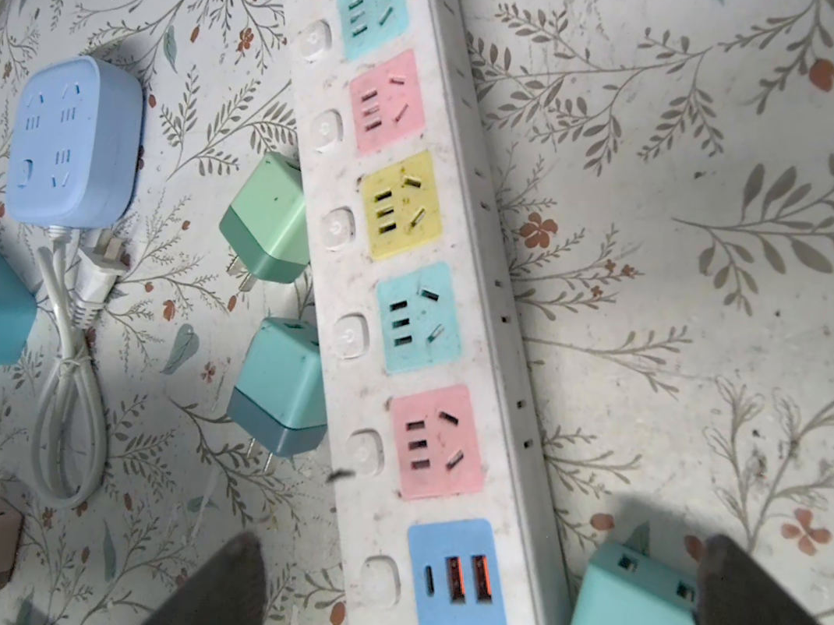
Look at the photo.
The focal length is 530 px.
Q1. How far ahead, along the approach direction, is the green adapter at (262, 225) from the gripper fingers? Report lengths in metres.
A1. ~0.163 metres

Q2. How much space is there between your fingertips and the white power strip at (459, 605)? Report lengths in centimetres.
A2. ~9.8 centimetres

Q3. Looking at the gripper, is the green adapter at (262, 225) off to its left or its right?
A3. left

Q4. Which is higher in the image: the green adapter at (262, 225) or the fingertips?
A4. the green adapter at (262, 225)

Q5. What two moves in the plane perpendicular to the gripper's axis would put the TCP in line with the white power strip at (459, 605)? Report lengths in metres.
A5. 0.006 metres to the left and 0.086 metres down

